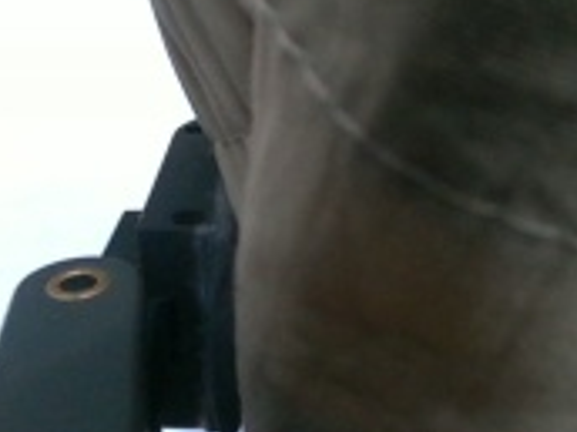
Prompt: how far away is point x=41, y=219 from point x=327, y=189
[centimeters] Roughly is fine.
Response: Close to 20 centimeters.

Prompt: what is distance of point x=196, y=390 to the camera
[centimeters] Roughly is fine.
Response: 9 centimeters from the camera.

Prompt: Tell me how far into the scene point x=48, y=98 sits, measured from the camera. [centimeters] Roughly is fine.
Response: 26 centimeters.

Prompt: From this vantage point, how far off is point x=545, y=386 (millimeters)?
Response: Depth: 61 millimeters.

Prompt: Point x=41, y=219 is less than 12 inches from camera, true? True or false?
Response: true

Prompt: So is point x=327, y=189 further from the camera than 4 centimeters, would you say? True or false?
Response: true

